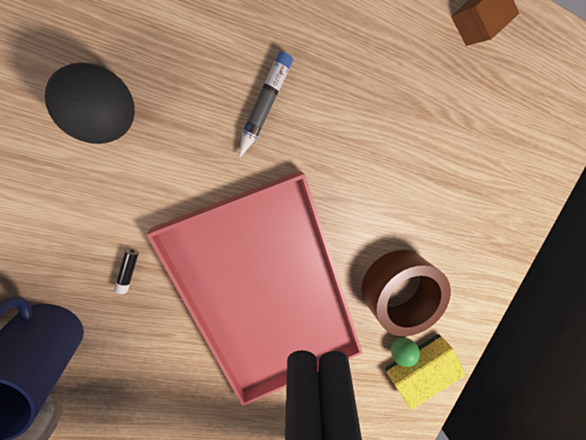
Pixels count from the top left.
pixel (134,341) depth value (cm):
40.0
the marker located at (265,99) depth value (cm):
32.6
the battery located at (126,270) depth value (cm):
35.5
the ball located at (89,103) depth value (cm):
25.4
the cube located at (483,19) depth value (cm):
32.5
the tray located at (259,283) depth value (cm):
40.6
